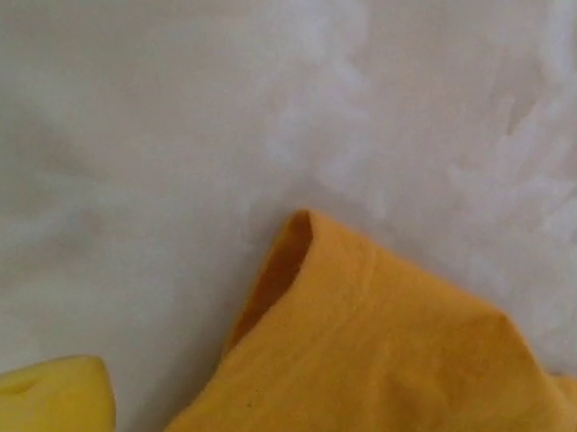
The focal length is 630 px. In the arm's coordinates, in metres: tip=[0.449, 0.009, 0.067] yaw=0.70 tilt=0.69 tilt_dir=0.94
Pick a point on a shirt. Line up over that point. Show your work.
Shirt: at (385, 413)
Where the gripper would land: (219, 273)
Gap right in the picture ≈ 0.043 m
Gap up in the picture ≈ -0.053 m
Picture right, in the arm's axes = (cos(yaw), sin(yaw)) = (cos(0.70), sin(0.70)) = (0.765, 0.644)
Picture up, in the arm's axes = (-sin(yaw), cos(yaw)) = (-0.644, 0.765)
Move = gap right * picture right + gap up * picture up = 0.043 * (0.765, 0.644) + (-0.053) * (-0.644, 0.765) = (0.067, -0.013) m
Goal = tip + move = (0.449, 0.009) + (0.067, -0.013) = (0.516, -0.004) m
Length of the move = sqrt(0.067^2 + (-0.013)^2) = 0.068 m
Already lined up (within 0.02 m)? 0.068 >= 0.02, so no
